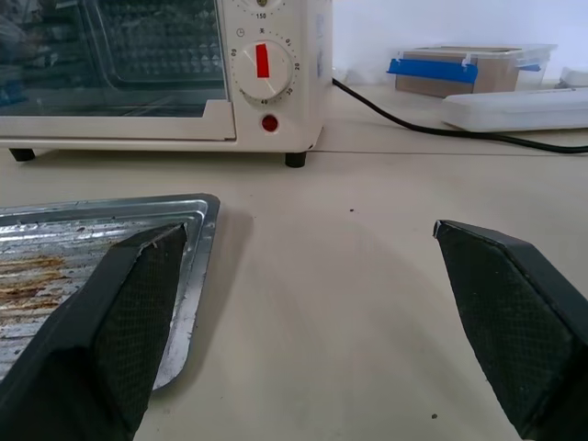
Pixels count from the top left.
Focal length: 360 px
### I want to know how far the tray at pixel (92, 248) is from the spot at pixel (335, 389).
My estimate is 15.9 centimeters.

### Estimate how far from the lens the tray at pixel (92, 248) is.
Roughly 20.8 centimeters from the viewpoint.

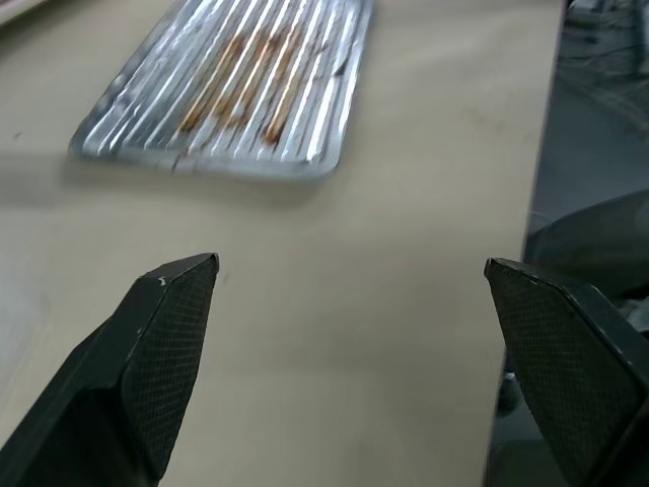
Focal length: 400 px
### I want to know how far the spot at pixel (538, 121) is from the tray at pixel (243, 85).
My estimate is 17.0 centimeters.

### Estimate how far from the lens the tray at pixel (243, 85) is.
Roughly 24.4 centimeters from the viewpoint.

